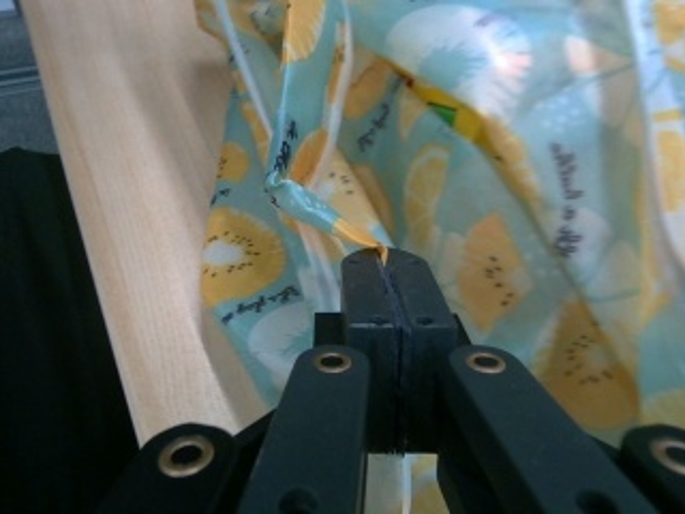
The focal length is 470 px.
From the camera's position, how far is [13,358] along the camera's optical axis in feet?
0.721

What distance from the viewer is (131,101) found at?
0.239 meters

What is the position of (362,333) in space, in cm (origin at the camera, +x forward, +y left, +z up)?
(7.9, -0.3, -1.3)

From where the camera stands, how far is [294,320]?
150 mm

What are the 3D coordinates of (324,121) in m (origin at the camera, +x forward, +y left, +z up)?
(0.137, 0.005, 0.040)

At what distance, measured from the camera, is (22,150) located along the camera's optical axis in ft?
1.040

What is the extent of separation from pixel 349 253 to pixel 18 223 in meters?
0.239

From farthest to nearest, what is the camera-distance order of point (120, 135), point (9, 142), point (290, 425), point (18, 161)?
point (9, 142)
point (18, 161)
point (120, 135)
point (290, 425)

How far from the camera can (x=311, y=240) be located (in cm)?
13.5

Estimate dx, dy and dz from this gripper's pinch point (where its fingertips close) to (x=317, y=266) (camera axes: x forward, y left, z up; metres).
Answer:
(0.024, 0.015, 0.004)

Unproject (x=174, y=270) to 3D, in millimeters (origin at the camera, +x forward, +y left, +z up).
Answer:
(186, 67, -6)

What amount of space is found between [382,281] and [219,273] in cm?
8.9

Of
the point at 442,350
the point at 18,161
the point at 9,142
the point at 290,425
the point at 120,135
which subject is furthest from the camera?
the point at 9,142

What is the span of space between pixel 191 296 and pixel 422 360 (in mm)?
125

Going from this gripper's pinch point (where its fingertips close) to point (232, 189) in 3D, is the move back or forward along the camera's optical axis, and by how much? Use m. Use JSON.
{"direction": "forward", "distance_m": 0.073}

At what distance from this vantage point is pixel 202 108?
24.3cm

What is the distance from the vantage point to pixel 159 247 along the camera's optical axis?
0.627 feet

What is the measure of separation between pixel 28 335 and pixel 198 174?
11.7 cm

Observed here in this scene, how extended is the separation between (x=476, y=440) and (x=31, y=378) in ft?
0.756

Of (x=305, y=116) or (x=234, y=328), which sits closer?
(x=305, y=116)

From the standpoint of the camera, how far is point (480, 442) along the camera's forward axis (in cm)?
5.8

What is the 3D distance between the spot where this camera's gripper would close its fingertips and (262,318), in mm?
55

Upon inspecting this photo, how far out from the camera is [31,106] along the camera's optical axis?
1039 mm

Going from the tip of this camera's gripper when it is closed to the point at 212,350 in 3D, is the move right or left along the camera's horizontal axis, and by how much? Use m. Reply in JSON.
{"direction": "left", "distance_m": 0.055}

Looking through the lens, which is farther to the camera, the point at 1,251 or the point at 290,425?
the point at 1,251

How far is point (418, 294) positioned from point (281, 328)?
0.235 ft
